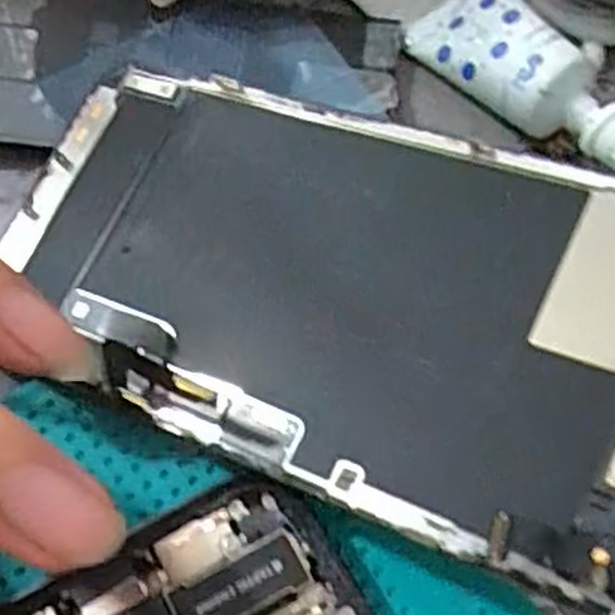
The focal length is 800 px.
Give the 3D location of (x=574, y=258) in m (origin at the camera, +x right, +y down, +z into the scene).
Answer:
(0.044, -0.008, 0.130)

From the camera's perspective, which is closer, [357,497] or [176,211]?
[357,497]

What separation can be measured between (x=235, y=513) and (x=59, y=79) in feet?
0.34

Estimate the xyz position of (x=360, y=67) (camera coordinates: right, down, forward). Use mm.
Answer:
(12, -53, 187)

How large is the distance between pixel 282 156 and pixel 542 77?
0.188ft

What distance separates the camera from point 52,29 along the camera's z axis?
0.631ft

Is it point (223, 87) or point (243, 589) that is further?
point (223, 87)

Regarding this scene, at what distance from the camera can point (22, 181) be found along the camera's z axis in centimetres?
18.1

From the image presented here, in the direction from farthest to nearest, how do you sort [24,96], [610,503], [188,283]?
[24,96] → [188,283] → [610,503]

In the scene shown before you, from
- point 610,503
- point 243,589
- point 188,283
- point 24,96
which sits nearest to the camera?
point 610,503

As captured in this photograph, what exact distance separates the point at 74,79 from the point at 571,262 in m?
0.12

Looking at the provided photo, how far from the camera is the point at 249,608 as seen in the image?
0.13 metres

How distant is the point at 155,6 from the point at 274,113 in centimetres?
4.8

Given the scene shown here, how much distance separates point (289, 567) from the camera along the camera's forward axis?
0.431 feet

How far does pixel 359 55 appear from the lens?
0.19 m

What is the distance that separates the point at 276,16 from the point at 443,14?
1.53 inches

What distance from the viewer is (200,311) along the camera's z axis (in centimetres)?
15.4

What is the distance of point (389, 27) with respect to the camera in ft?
0.63

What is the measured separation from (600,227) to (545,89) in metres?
0.05

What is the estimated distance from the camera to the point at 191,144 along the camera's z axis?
0.17 metres

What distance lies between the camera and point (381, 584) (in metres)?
0.13

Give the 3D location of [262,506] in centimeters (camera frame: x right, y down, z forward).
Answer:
(-0.8, 3.5, 13.9)
